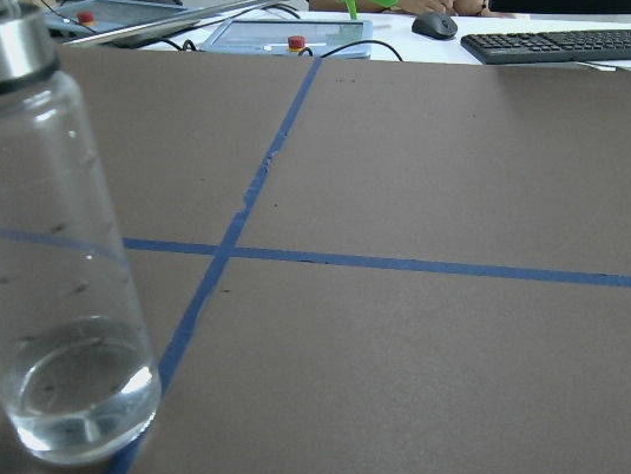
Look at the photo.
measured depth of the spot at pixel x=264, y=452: 227 mm
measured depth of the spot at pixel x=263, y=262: 335 mm
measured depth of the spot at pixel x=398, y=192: 404 mm
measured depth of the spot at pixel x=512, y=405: 245 mm
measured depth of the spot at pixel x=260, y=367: 266 mm
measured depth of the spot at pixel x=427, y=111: 531 mm
